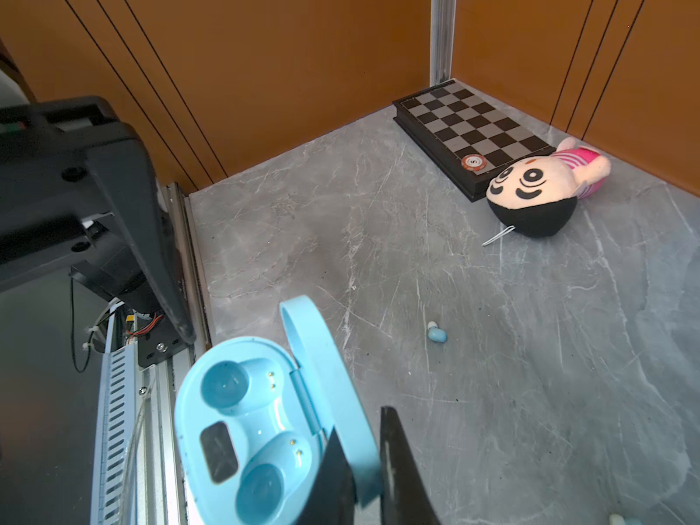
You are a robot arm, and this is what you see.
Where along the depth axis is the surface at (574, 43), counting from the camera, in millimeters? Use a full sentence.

Measured from the camera, the surface at (574, 43) is 485 mm away.

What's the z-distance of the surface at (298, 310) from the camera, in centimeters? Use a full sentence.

The surface at (298, 310) lies at roughly 8.8 cm from the camera.

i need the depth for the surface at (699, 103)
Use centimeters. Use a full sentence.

The camera sees the surface at (699, 103) at a depth of 37.9 cm.

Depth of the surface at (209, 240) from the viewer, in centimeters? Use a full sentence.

Relative to the camera, the surface at (209, 240) sits at a depth of 54.7 cm.

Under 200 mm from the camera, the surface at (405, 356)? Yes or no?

No.

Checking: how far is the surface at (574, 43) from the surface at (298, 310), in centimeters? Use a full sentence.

The straight-line distance between the surface at (574, 43) and the surface at (298, 310) is 68.4 cm.

